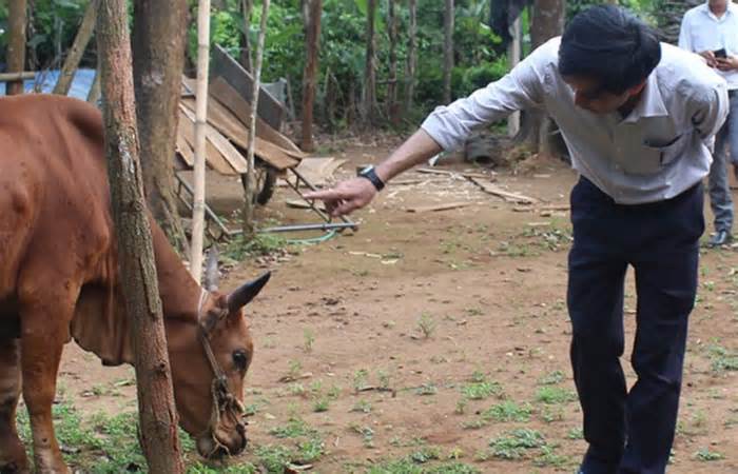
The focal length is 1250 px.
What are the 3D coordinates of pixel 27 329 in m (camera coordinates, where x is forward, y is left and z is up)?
(4.99, 1.36, -0.37)

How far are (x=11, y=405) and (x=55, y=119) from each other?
1276 millimetres

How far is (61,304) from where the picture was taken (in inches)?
197

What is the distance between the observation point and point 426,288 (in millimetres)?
9352

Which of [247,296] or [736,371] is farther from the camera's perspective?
[736,371]

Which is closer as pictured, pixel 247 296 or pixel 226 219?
pixel 247 296

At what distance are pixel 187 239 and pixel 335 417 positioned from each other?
400cm

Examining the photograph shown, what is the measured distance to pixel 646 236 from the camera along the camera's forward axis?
175 inches

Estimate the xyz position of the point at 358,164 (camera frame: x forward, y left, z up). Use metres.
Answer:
(16.67, 0.13, 0.96)

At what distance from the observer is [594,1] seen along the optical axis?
67.9ft

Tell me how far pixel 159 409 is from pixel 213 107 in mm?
8612

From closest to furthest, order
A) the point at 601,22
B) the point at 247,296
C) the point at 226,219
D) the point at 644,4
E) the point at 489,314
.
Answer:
the point at 601,22
the point at 247,296
the point at 489,314
the point at 226,219
the point at 644,4

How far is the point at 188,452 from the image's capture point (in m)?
5.63

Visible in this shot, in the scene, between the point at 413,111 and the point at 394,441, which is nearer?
the point at 394,441

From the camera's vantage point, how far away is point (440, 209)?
12992 mm

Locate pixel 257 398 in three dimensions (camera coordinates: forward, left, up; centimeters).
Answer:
(656, 58, -85)

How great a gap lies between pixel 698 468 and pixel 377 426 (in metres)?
1.54

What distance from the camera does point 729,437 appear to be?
5547 mm

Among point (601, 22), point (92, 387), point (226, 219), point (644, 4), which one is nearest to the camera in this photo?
point (601, 22)

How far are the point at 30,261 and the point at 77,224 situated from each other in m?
0.24

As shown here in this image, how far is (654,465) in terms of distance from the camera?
4.55 meters

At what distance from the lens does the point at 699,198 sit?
4.47 metres

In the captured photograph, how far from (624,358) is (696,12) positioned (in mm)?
3960
